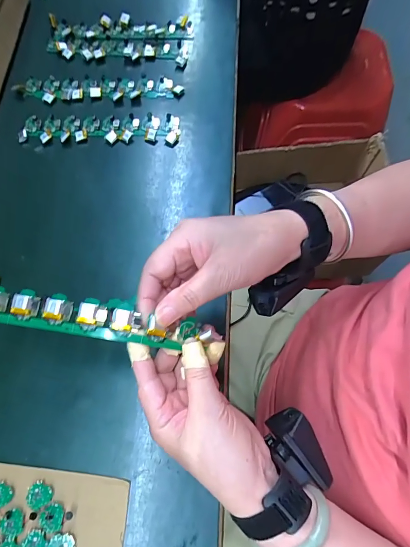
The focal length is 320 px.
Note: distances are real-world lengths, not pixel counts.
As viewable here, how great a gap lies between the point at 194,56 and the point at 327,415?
542 mm

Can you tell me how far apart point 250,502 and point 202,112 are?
48.8 centimetres

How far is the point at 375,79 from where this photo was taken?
0.984 metres

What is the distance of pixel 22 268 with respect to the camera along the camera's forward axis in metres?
0.381

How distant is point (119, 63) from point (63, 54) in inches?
3.65

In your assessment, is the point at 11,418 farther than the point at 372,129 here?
No

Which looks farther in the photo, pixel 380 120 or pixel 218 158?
pixel 380 120

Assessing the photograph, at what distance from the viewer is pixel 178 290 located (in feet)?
0.819

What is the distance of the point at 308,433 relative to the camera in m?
0.255

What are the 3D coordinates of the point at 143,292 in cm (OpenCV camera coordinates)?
(-5.1, 1.7, 26.0)

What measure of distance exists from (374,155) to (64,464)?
2.345 ft

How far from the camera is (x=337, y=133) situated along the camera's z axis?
3.126 ft

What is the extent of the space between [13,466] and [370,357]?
0.362 metres

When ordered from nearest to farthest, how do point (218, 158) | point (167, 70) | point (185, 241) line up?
point (185, 241) < point (218, 158) < point (167, 70)

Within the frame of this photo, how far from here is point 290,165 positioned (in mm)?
709

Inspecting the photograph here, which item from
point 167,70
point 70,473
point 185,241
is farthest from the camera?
point 167,70

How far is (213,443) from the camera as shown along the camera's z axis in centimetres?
21.4

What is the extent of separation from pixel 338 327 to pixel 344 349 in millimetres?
31

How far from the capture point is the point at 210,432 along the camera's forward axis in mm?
216

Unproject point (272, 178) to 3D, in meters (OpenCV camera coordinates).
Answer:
(0.131, -0.183, 0.733)

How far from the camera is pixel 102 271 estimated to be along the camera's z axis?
38.2 cm

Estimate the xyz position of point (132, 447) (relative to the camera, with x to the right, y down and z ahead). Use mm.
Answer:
(-74, 179, 298)

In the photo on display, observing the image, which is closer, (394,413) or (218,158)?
(394,413)
